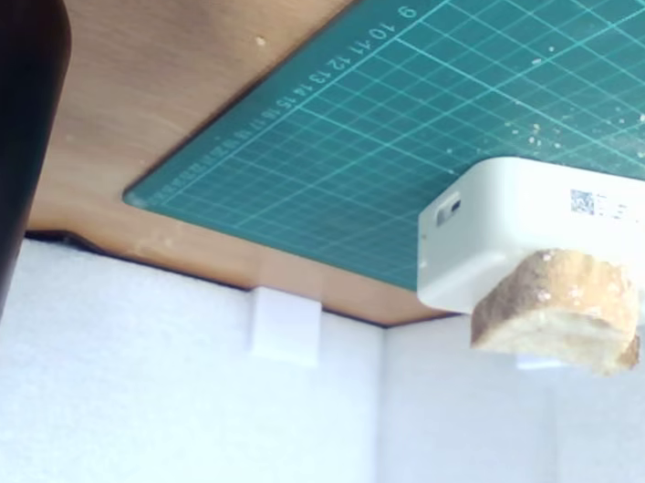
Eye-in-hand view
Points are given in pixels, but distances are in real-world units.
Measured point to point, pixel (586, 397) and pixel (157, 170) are three hundred sixty-two millimetres apart.
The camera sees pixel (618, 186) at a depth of three hundred seventy-two millimetres.
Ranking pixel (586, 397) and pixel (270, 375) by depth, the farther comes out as pixel (270, 375).
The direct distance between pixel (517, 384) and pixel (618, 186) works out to two hundred fifty-five millimetres.
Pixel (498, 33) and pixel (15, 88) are one hundred eighty-three millimetres apart.
